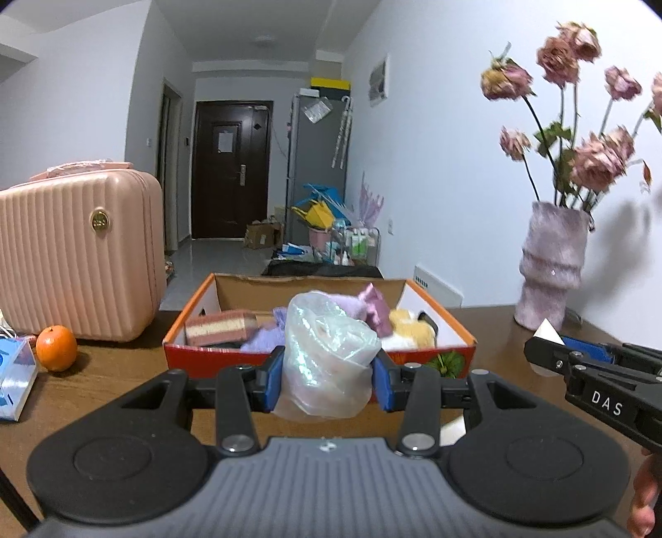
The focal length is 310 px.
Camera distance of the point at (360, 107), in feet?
7.8 ft

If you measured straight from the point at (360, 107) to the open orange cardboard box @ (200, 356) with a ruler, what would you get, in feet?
8.7 ft

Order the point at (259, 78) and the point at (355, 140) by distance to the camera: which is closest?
the point at (355, 140)

